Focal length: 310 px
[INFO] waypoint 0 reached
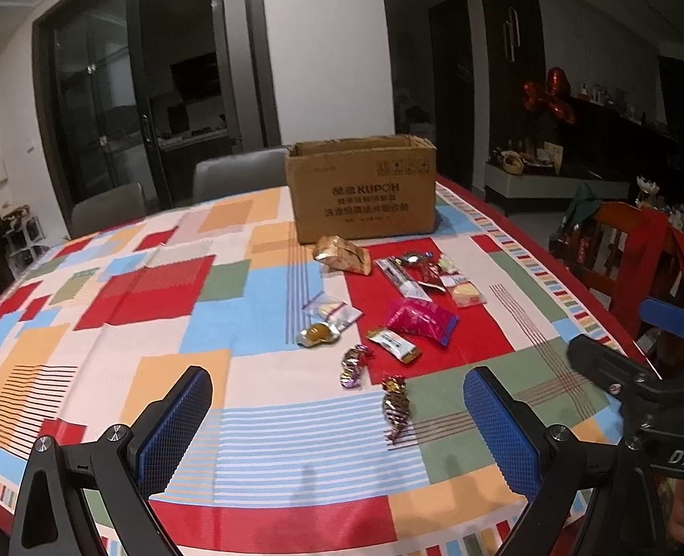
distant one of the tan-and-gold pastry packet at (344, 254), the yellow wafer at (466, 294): the tan-and-gold pastry packet
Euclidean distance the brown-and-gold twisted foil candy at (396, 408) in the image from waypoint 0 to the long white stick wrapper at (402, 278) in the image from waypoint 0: 0.190 m
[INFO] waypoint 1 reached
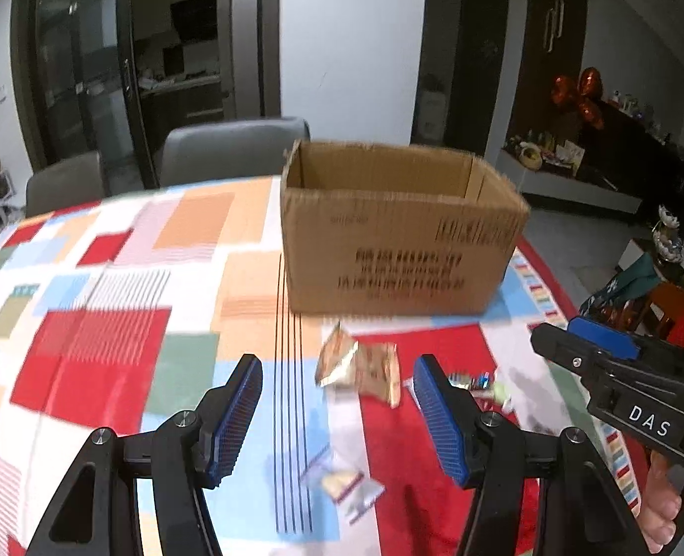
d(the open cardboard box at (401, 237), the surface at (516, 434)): 0.214 m
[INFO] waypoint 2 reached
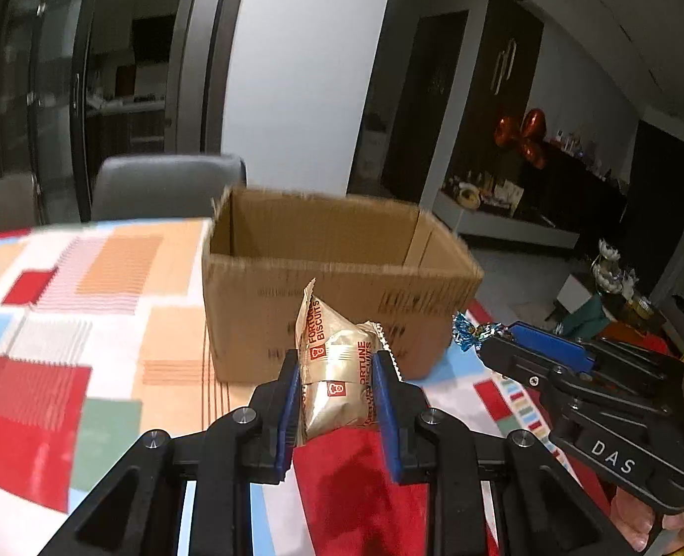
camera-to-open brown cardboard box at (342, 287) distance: 0.226 m
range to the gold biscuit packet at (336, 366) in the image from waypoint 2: 0.121 m
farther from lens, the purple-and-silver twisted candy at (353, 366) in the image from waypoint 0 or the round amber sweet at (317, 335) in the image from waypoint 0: the round amber sweet
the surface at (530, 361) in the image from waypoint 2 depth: 0.125 m
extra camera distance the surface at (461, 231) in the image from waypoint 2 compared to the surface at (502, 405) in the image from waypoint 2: 1.966 m
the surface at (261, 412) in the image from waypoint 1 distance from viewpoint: 0.256 m
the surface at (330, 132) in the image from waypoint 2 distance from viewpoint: 1.242 m
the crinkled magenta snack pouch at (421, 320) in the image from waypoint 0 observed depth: 0.303 m
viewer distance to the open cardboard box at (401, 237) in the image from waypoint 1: 0.266 m
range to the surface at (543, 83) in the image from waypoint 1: 1.670 m
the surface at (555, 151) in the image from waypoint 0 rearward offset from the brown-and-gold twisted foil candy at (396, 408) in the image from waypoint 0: 1.831 m
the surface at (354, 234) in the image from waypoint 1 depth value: 0.264 m
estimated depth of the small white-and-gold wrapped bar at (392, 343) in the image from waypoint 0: 0.300 m
